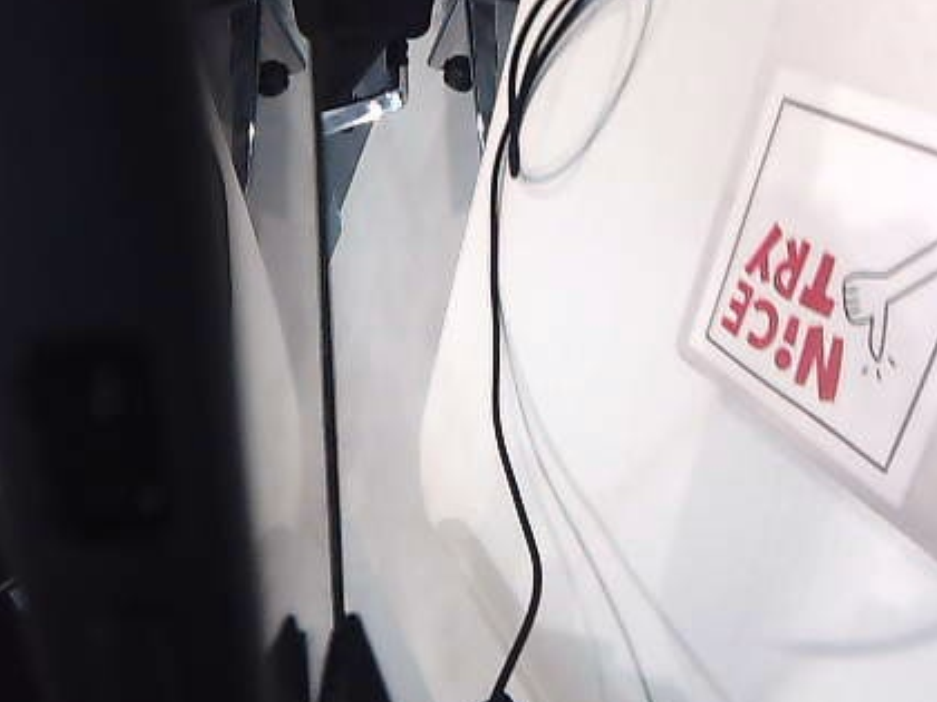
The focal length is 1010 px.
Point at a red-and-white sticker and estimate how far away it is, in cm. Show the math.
Location: (868, 228)
Endpoints: (792, 430), (911, 110)
Size in the image = √((911 - 792)² + (430 - 110)²) = 341 px
True size ≈ 9.1 cm
Distance from the camera = focal length × true size / size in the image = 1010 × 9.1 / 341 = 27.0 cm
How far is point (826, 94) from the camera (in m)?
0.278
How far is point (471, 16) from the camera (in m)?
1.739
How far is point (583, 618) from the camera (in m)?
0.397
